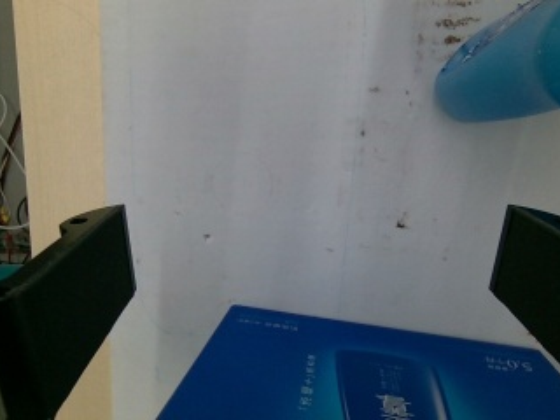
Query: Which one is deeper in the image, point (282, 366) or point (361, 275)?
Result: Point (361, 275).
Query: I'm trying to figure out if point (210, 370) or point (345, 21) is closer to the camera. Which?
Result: Point (210, 370).
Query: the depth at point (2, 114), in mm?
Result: ~1074 millimetres.
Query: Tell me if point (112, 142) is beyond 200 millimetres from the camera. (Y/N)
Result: Y.
